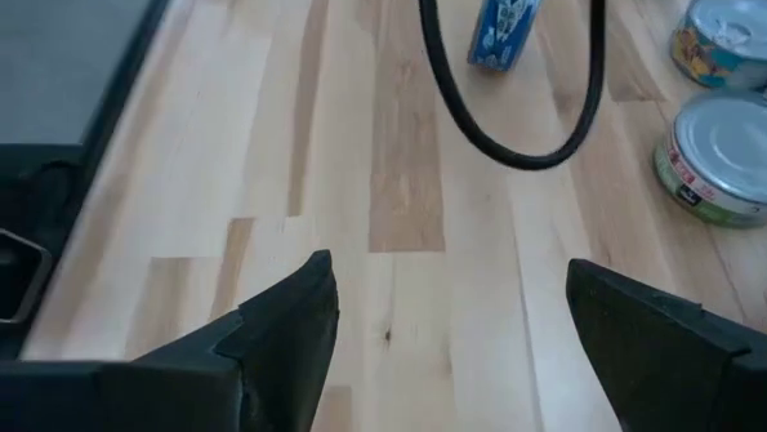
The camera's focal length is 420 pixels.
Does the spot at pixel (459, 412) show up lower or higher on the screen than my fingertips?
In the picture, the spot at pixel (459, 412) appears lower than the fingertips.
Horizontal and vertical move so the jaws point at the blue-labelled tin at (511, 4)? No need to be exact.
The horizontal and vertical correction to target the blue-labelled tin at (511, 4) is 5 cm right and 8 cm up.
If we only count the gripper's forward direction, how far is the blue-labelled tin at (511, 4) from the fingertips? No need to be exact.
Only counting the approach direction, the blue-labelled tin at (511, 4) is forward of the fingertip plane by 22 cm.
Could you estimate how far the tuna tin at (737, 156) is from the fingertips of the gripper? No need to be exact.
Measured at the fingertips, my distance to the tuna tin at (737, 156) is 23 cm.
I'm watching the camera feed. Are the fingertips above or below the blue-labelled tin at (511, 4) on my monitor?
In the shot, the fingertips are below the blue-labelled tin at (511, 4).
